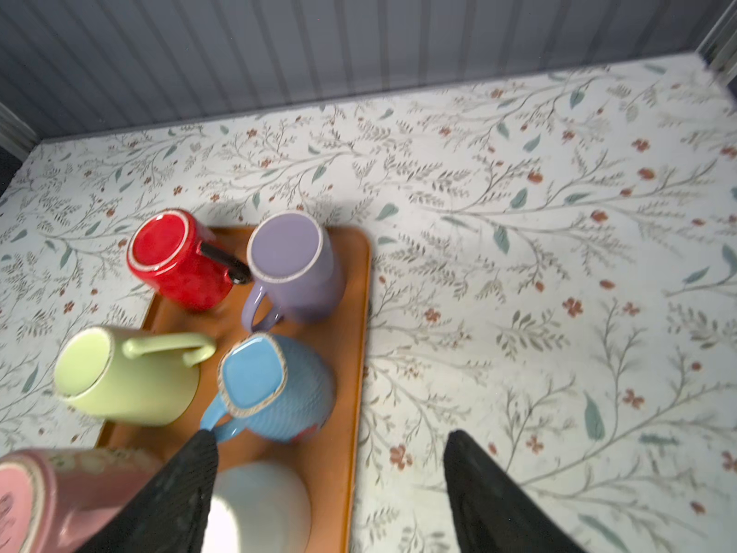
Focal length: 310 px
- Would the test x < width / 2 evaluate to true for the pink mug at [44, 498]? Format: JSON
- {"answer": "yes"}
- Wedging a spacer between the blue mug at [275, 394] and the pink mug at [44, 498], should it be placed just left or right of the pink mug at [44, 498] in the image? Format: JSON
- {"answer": "right"}
